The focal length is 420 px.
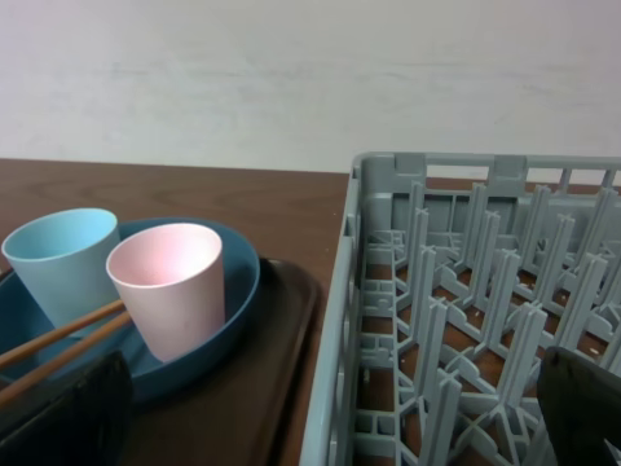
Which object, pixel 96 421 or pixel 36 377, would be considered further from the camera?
pixel 36 377

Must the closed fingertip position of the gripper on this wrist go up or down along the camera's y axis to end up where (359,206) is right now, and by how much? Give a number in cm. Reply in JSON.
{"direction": "up", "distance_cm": 5.5}

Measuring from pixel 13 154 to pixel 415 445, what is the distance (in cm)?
75.9

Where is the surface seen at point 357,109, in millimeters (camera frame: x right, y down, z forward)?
(63, -162, 548)

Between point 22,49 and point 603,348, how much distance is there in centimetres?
77.3

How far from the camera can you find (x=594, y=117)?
494 mm

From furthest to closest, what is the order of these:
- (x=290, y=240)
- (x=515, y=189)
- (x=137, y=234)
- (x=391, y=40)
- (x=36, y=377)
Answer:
(x=391, y=40), (x=290, y=240), (x=515, y=189), (x=137, y=234), (x=36, y=377)

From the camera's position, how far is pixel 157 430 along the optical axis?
26.6 cm

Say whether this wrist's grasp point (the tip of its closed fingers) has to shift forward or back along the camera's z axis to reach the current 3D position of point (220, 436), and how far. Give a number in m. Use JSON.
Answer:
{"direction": "forward", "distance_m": 0.165}

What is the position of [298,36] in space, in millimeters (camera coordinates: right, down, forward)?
(-15, -243, 517)

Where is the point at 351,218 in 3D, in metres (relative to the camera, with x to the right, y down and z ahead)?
(0.027, -0.010, 0.276)

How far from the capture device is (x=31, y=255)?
0.313 meters

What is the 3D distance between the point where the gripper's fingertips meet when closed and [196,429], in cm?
20.7

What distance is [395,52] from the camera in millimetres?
503

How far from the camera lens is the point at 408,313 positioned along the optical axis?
34.7 centimetres

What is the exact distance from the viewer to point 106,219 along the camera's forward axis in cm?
32.8

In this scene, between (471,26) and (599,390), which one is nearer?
(599,390)

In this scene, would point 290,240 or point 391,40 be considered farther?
point 391,40

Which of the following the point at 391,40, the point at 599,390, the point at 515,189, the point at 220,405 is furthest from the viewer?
the point at 391,40

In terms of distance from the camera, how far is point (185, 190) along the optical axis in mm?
572

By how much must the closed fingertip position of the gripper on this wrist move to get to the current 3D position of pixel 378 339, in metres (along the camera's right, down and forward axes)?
(0.047, 0.044, 0.214)

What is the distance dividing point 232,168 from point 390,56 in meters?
0.275

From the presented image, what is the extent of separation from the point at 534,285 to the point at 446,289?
73mm

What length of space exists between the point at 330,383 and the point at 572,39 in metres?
0.493

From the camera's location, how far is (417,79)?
51.4 cm

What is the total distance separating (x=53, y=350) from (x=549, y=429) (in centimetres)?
31.0

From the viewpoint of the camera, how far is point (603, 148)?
0.510 meters
